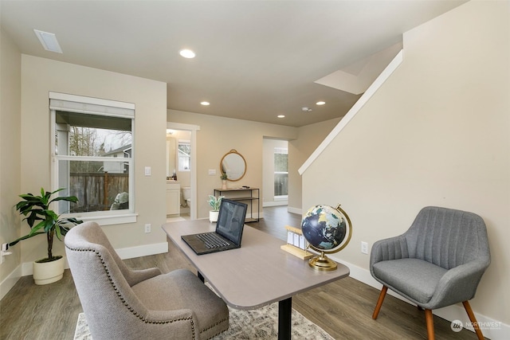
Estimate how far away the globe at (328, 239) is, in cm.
116.7
